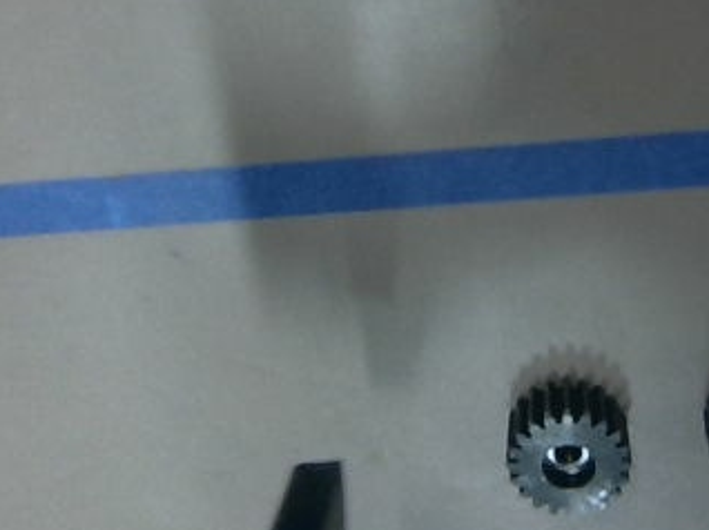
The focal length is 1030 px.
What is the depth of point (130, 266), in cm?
18.2
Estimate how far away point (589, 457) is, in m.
0.182
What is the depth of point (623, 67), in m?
0.165
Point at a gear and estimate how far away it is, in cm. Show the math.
Position in the image: (571, 453)
Opposite edges: (568, 377), (568, 511)
Apparent size = 511 - 377 = 134 px
Real size ≈ 2.3 cm
Depth = focal length · real size / apparent size = 1030 · 2.3 / 134 = 17.7 cm
